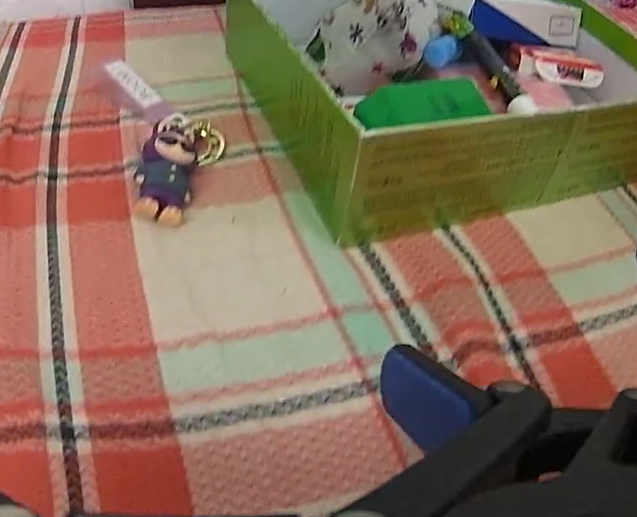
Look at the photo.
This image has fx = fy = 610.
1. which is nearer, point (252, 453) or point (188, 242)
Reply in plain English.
It looks like point (252, 453) is nearer.
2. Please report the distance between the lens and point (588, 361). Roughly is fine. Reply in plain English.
Roughly 26 cm from the viewpoint.
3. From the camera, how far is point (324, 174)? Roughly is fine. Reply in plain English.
I'd estimate 29 cm.
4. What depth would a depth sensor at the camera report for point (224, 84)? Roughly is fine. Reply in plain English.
That's 39 cm.
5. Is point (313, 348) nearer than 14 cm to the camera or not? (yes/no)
no
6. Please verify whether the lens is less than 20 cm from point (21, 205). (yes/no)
no
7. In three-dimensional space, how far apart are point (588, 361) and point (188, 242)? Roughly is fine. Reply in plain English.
Approximately 20 cm.
